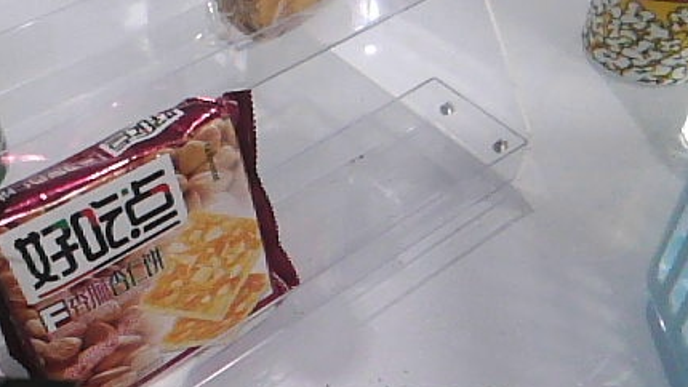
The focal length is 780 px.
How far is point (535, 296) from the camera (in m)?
0.439
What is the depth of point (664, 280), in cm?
40.4
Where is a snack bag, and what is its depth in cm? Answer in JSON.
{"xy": [127, 258], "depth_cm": 34.2}
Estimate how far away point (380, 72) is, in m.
0.564
